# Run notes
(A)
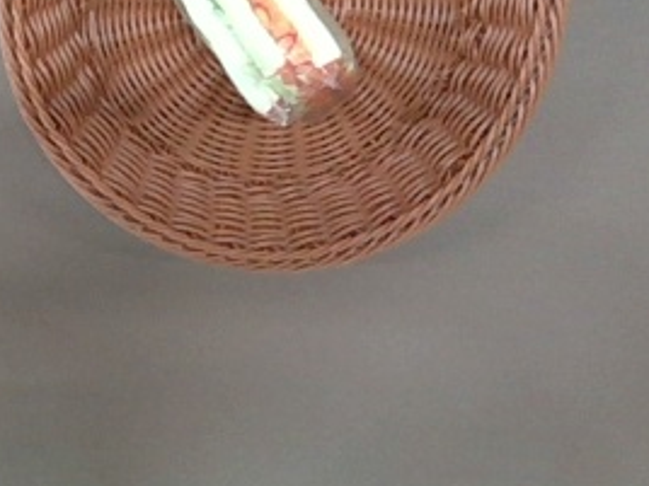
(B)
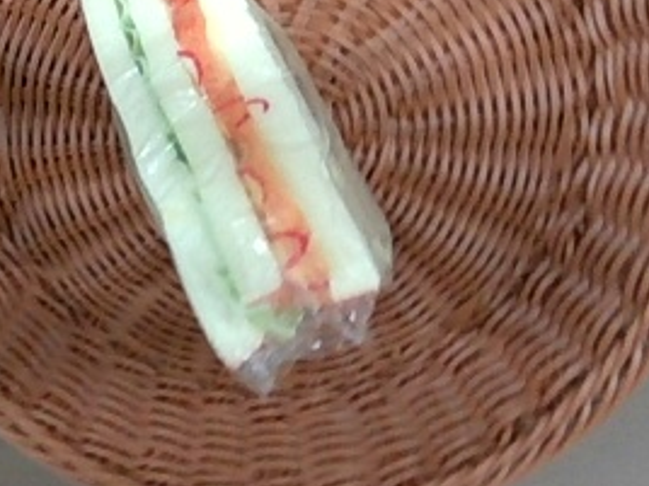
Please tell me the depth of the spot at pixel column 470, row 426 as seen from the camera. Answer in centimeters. 35.6 centimetres.
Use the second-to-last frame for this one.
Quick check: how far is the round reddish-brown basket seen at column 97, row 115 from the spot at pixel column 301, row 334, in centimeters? 19.6 centimetres.
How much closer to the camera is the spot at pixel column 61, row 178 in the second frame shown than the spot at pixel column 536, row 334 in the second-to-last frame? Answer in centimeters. 28.5 centimetres.
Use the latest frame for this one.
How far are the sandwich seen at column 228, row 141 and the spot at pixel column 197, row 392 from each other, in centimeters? 15.2 centimetres.
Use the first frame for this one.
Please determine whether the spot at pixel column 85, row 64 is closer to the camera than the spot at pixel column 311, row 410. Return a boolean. True
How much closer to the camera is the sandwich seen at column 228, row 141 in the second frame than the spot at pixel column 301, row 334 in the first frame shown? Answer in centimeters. 36.1 centimetres.
